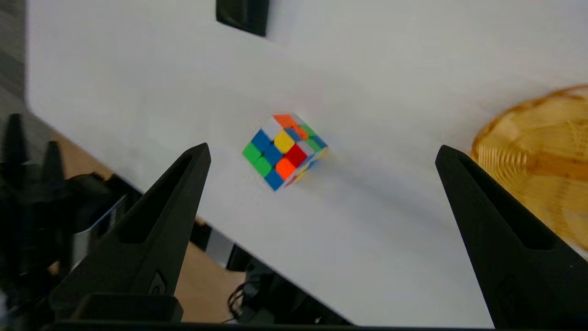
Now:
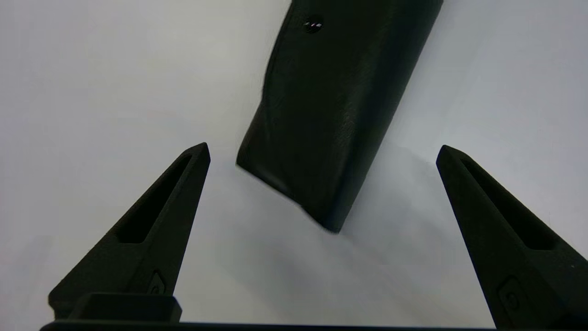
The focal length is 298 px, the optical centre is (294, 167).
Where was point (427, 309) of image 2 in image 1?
[311, 87]
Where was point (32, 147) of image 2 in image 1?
[119, 65]
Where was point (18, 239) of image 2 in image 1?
[128, 114]
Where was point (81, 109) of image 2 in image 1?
[137, 36]
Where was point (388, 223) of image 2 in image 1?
[290, 52]
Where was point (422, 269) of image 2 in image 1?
[307, 69]
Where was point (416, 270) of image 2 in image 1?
[304, 70]
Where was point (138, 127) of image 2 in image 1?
[168, 38]
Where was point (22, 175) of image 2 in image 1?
[119, 81]
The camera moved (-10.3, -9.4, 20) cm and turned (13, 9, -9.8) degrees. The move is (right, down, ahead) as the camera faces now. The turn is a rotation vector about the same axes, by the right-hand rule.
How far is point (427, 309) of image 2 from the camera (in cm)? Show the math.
In image 1: (311, 87)
Lens distortion: small
Corrected for the turn = (311, 87) rotated by (-13, -9, 9.8) degrees = (272, 156)
Disparity in x = 272 - 427 = -155 px
Pixels from centre = 272 - 294 = -22 px
Depth = (focal length × move right - pixels from centre × move ahead) / disparity = (298 × (-10.3) - (-22) × 20) / (-155) = (-3069.4 - (-440)) / (-155) = -2629.4 / (-155) = 17.0 cm
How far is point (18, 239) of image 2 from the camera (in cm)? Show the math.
In image 1: (128, 114)
Lens distortion: small
Corrected for the turn = (128, 114) rotated by (-13, -9, 9.8) degrees = (73, 146)
Disparity in y = 146 - 239 = -93 px
Pixels from centre = 146 - 167 = -21 px
Depth = (focal length × move down - pixels from centre × move ahead) / disparity = (298 × (-9.4) - (-21) × 20) / (-93) = (-2801.2 - (-420)) / (-93) = -2381.2 / (-93) = 25.6 cm
